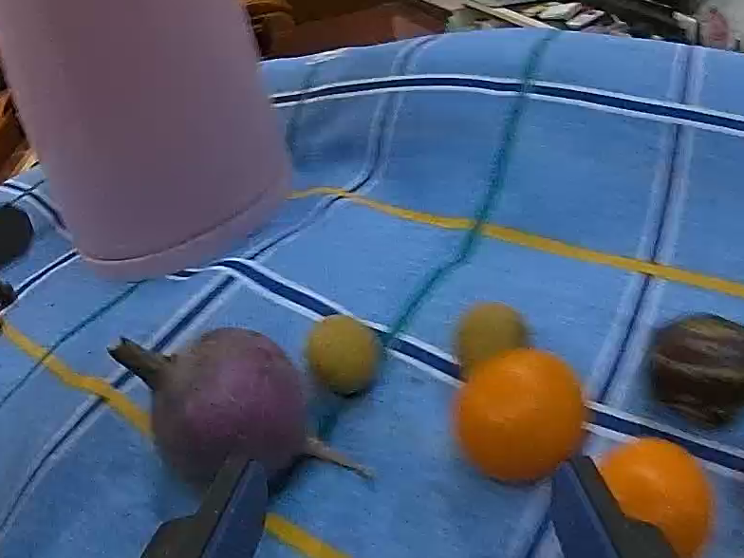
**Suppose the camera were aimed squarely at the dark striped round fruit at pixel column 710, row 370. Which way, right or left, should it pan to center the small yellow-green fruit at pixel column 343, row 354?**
left

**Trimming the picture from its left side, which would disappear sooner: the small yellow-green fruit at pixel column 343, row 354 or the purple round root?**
the purple round root

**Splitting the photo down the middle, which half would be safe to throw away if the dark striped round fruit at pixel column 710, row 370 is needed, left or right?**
left

